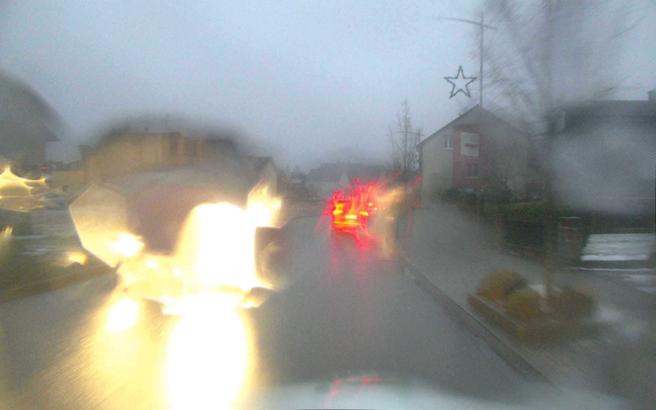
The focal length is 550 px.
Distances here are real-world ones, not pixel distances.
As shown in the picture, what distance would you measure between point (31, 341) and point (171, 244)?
14.4 ft

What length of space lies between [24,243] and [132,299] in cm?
851

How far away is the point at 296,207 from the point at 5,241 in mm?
33273

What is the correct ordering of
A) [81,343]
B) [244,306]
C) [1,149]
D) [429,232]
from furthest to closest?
[1,149] → [429,232] → [244,306] → [81,343]

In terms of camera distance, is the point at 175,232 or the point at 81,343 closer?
the point at 81,343

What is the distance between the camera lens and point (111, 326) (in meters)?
6.55

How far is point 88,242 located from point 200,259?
6.31 metres

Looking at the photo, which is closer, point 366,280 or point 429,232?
point 366,280

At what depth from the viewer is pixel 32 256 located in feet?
39.2

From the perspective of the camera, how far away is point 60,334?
6.19m

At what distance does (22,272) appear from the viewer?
33.7 ft

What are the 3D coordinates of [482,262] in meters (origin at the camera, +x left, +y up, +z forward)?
(-3.75, -1.46, 13.81)

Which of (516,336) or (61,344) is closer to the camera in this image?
(61,344)

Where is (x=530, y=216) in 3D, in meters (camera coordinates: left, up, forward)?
(-6.01, -0.42, 16.79)

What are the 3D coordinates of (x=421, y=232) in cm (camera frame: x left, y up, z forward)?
(-399, -133, 2503)

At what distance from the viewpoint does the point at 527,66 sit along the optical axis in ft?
23.9

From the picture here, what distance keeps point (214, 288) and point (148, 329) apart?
310 cm

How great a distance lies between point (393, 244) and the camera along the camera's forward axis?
65.9ft

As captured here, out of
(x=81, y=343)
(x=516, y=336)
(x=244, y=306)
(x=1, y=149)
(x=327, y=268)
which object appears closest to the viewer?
(x=81, y=343)

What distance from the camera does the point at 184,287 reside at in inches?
399

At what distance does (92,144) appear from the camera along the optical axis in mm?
22635

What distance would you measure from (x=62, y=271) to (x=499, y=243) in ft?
45.2

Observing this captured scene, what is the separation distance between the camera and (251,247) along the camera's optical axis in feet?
39.9
